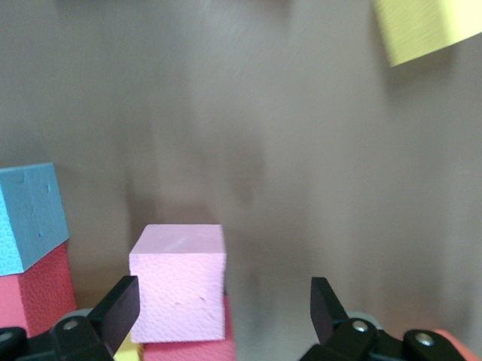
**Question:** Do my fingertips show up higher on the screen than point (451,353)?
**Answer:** yes

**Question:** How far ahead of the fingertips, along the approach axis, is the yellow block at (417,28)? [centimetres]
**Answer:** 5.8cm

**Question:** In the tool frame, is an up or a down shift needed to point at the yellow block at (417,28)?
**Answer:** up

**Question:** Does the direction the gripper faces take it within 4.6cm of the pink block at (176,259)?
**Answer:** yes

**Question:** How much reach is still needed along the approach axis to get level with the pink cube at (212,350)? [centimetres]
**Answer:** 2.1cm

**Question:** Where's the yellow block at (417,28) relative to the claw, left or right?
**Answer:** right

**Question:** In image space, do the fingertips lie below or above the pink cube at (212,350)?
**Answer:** above

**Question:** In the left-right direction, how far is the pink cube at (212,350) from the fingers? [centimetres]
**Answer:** left: 1.0cm

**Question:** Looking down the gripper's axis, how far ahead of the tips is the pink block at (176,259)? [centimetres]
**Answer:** 1.1cm

